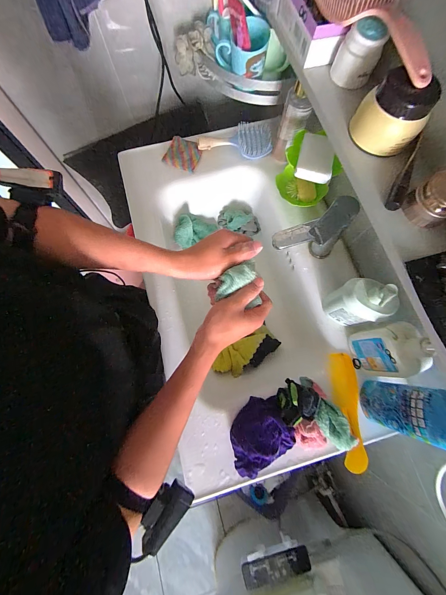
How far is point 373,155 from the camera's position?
325 millimetres

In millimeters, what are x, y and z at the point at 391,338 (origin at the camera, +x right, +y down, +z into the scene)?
(271, 63, 412)

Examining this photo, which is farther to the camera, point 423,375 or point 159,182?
point 159,182

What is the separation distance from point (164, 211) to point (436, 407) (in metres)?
0.636

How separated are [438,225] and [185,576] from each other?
61.11 inches

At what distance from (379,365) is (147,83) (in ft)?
2.835

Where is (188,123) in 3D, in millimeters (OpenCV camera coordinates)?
(-109, -548, 743)

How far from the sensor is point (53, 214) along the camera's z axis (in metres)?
0.306

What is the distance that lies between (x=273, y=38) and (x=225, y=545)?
1645mm

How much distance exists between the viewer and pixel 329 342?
21.85 inches

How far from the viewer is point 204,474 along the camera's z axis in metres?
0.471

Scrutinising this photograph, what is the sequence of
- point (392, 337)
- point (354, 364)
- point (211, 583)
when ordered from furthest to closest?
1. point (211, 583)
2. point (354, 364)
3. point (392, 337)

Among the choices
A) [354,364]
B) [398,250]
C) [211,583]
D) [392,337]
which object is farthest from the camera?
[211,583]

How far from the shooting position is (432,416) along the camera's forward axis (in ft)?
1.148

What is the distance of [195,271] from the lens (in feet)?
1.189

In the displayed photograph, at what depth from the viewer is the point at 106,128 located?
73.3 cm

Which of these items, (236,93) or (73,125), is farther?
(73,125)

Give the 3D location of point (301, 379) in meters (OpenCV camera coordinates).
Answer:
(0.156, 0.162, 0.519)

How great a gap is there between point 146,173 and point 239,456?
64.9cm

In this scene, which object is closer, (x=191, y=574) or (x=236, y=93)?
(x=236, y=93)

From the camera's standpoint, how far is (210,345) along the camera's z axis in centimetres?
34.8

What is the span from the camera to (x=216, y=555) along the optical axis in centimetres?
105.9

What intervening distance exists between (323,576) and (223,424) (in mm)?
719
